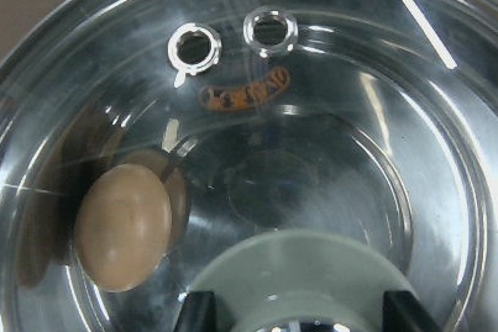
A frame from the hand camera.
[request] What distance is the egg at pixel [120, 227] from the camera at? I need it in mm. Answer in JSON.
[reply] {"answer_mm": 247}
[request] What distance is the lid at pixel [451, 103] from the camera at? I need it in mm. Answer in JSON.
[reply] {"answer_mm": 237}
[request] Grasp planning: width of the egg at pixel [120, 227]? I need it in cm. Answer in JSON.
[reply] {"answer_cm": 4.1}
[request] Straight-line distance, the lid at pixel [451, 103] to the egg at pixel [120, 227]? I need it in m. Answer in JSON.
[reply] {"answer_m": 0.150}
